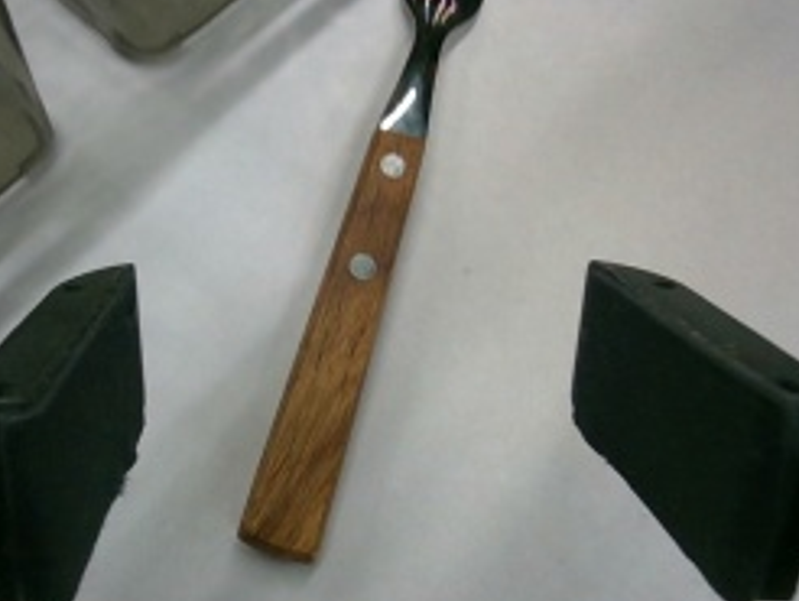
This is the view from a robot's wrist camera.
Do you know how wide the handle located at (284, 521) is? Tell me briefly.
I'd say 1.4 cm.
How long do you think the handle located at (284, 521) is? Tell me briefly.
It's 9.8 cm long.
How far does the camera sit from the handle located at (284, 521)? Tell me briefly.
It's 13.5 cm away.
